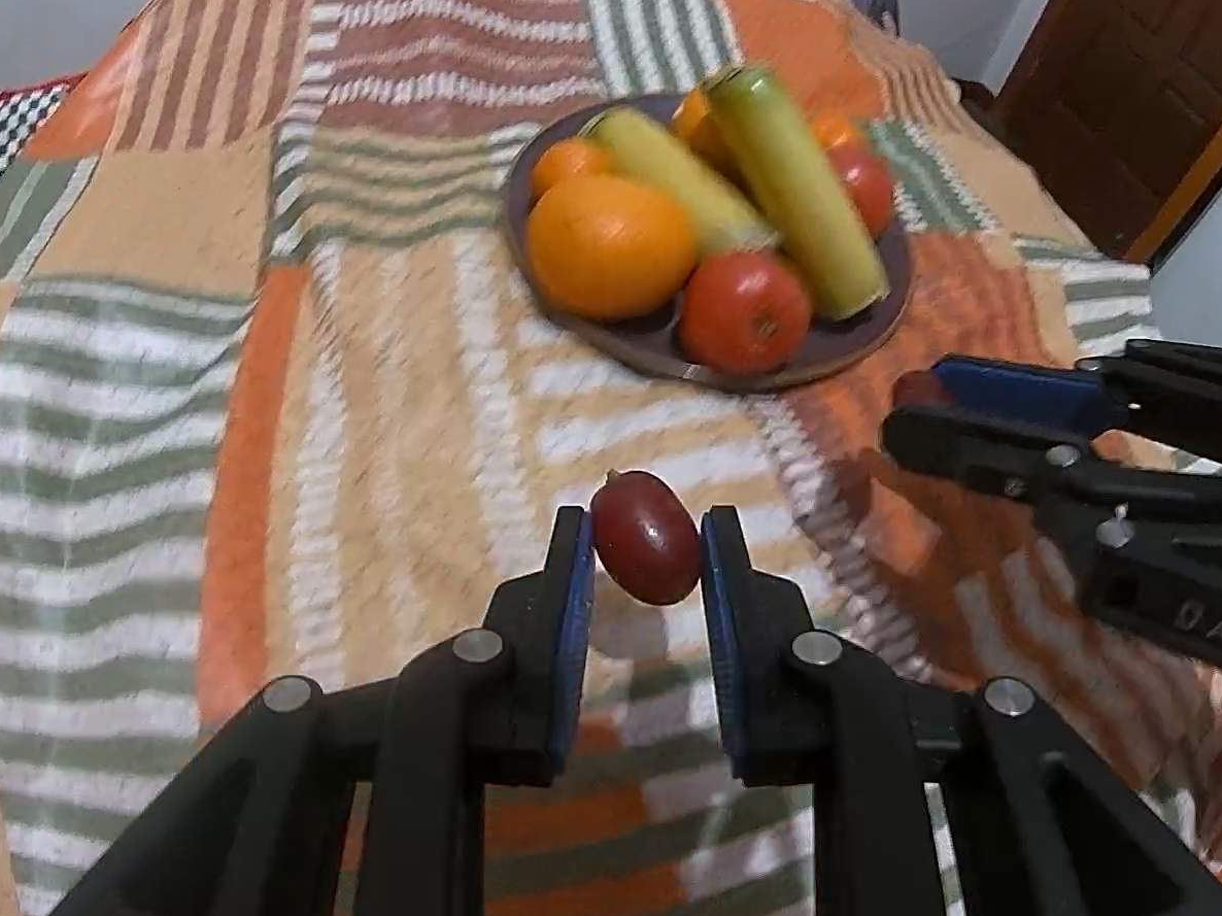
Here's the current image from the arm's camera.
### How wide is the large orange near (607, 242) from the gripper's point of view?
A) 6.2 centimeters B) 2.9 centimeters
A

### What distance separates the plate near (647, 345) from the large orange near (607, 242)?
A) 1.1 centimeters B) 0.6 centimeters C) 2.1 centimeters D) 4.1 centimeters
D

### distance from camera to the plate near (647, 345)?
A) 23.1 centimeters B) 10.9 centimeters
A

